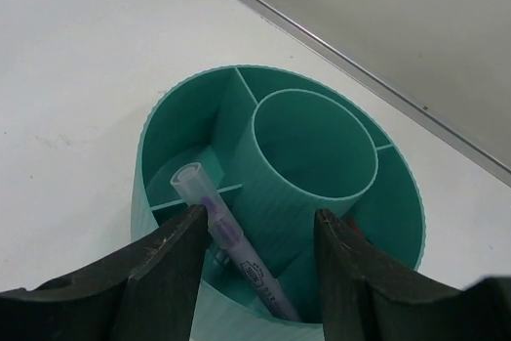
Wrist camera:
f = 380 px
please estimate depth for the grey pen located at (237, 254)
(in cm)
16.2 cm.
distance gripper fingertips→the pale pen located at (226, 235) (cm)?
Looks like 1.8 cm.
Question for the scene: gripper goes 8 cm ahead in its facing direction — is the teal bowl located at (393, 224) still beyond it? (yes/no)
no
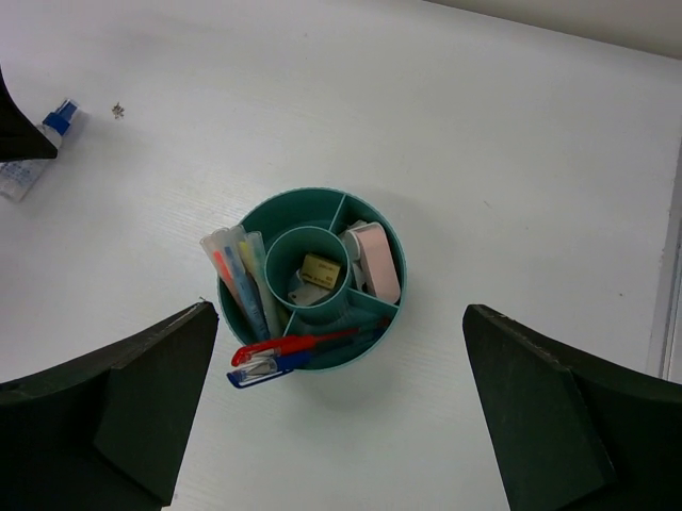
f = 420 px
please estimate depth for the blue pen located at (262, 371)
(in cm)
28.6 cm.
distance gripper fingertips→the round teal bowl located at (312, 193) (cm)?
Looks like 21.5 cm.
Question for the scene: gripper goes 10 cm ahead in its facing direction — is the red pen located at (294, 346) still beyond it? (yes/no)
no
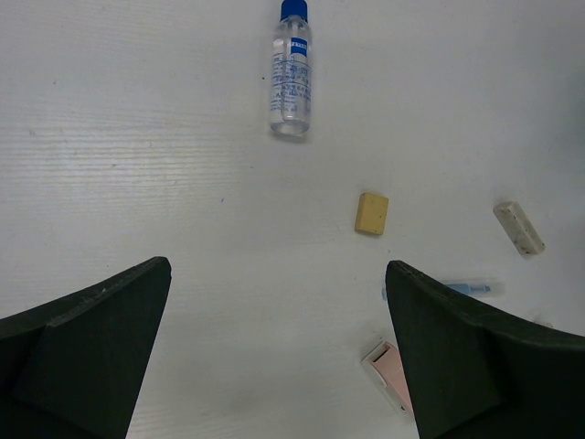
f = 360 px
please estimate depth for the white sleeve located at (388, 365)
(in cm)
27.0 cm.
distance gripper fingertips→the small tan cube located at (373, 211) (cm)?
Looks like 17.1 cm.
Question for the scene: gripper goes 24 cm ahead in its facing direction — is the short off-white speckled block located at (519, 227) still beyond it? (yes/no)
no
